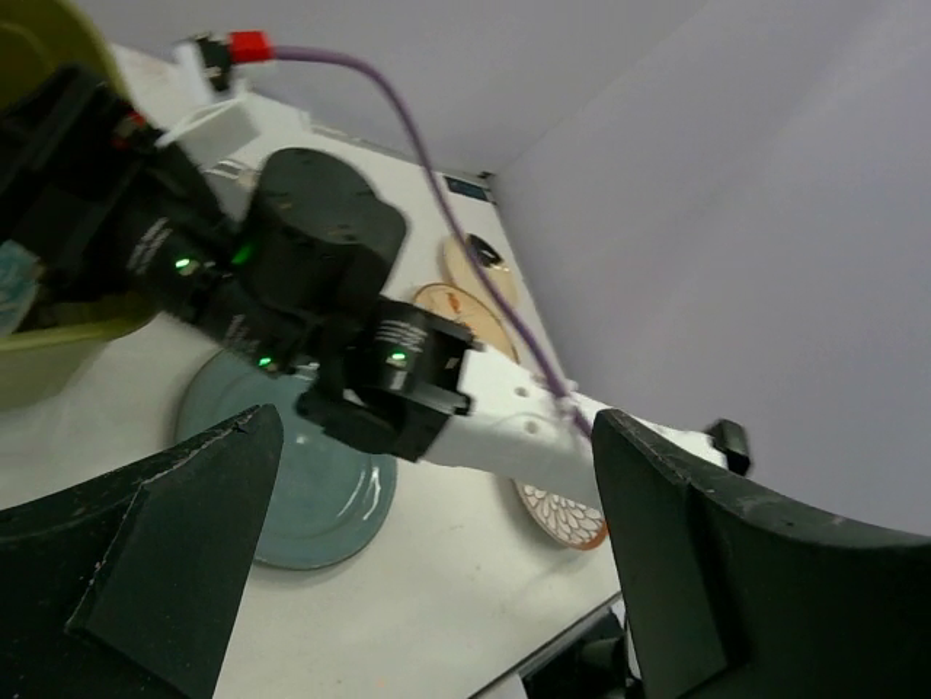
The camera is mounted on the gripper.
### In this picture, the blue-grey plate at (335,491) is left of the gripper or right? Answer in JSON.
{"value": "left"}

### What's the approach-axis offset to the blue-grey plate at (335,491) from the fingertips in centimeters? Answer in JSON.
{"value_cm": 16}

